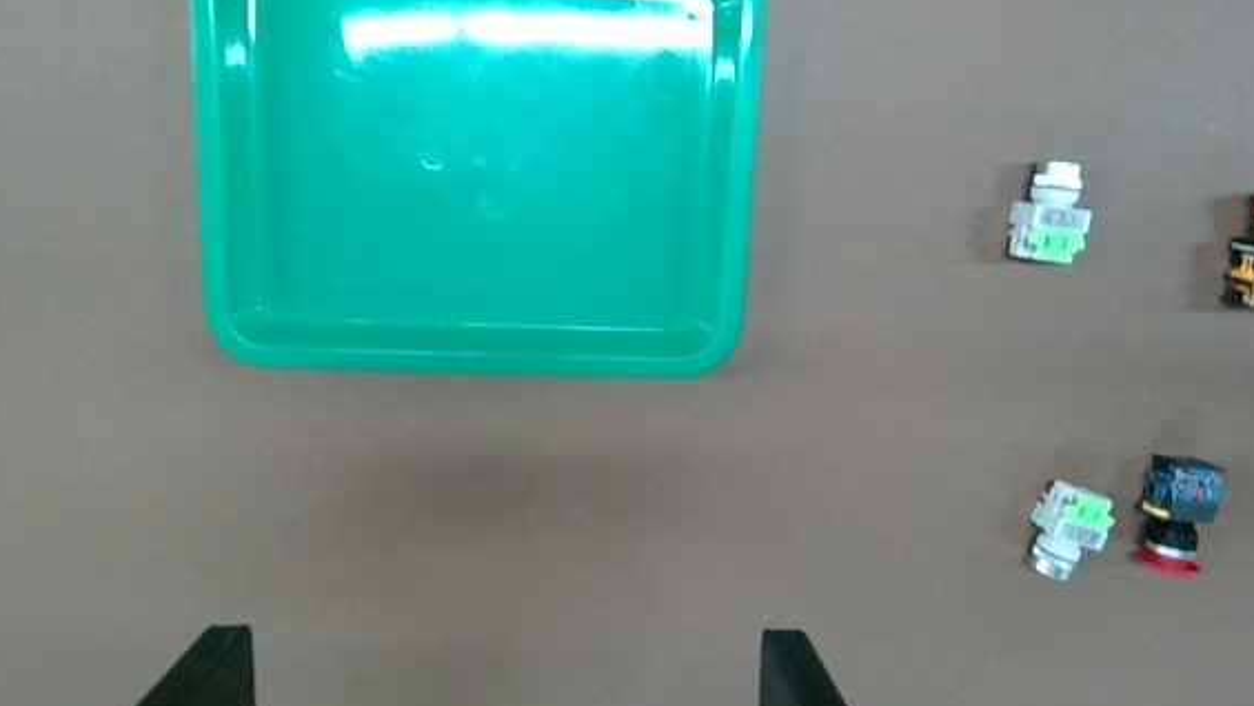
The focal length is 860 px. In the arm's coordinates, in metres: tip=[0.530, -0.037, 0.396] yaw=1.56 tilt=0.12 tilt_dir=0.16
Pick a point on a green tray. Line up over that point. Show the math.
Green tray: pixel (476, 134)
Where the gripper would land: (534, 289)
Error right in the picture ≈ -0.034 m
Error up in the picture ≈ 0.099 m
Picture right, in the arm's axes = (cos(yaw), sin(yaw)) = (cos(1.56), sin(1.56)) = (0.011, 1.000)
Picture up, in the arm's axes = (-sin(yaw), cos(yaw)) = (-1.000, 0.011)
Move = error right · picture right + error up · picture up = -0.034 · (0.011, 1.000) + 0.099 · (-1.000, 0.011) = (-0.099, -0.033) m
Goal = tip + move = (0.530, -0.037) + (-0.099, -0.033) = (0.431, -0.070) m
Distance to move = √((-0.099)² + (-0.033)²) = 0.104 m
Already lined up (within 0.02 m)? 0.104 ≥ 0.02, so no
